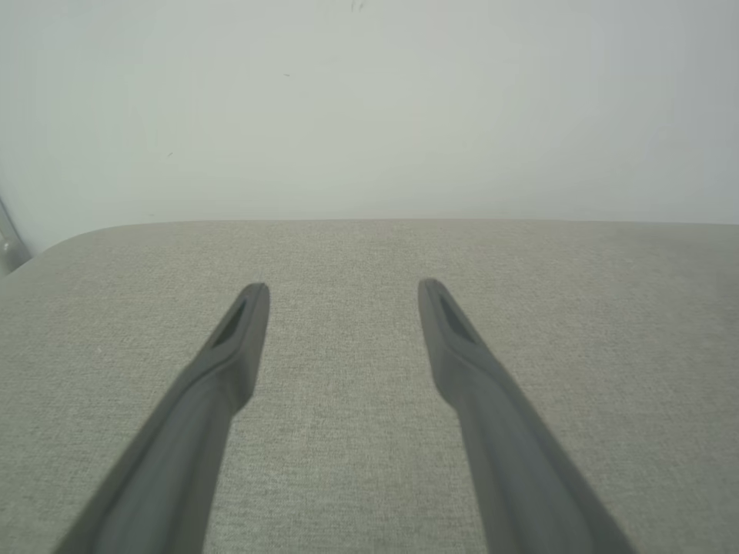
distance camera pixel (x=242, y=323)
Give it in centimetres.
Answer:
About 8.4 cm
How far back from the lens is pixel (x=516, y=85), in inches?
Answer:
About 22.7 in
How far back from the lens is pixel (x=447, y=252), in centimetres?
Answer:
About 40.0 cm
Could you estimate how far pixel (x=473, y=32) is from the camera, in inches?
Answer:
About 21.2 in
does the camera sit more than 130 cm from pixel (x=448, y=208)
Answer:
No
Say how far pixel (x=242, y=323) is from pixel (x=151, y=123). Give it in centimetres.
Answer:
About 66.6 cm
